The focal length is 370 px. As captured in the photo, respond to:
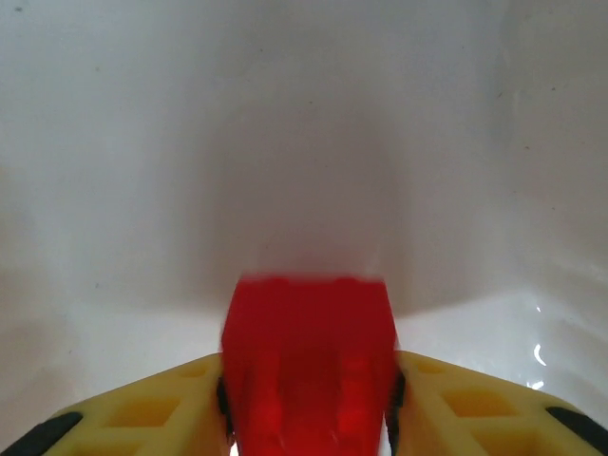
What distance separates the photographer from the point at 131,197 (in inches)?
3.81

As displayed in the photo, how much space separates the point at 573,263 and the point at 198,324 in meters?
0.103

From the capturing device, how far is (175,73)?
3.54 inches

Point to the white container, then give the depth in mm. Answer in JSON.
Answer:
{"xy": [305, 123], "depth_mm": 93}

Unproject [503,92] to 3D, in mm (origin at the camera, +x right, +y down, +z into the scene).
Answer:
(47, -32, 87)

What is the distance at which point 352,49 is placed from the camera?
0.089m

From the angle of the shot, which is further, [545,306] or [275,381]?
[545,306]

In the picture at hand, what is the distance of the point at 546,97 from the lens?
8.7 cm

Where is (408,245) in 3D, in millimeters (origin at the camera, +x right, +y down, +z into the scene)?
(28, 5, 101)

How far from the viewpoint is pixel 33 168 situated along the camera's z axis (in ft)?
0.306

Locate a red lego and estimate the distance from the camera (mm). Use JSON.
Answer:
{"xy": [309, 362], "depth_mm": 78}

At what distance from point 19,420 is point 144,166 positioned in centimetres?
7.4

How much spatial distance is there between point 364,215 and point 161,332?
66 mm

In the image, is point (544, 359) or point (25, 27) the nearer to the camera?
point (25, 27)

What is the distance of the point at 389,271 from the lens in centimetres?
10.2

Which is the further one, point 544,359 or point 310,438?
point 544,359

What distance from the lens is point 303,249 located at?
0.330 feet

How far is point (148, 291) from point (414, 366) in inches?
2.83

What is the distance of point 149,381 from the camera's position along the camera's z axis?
7.4 centimetres
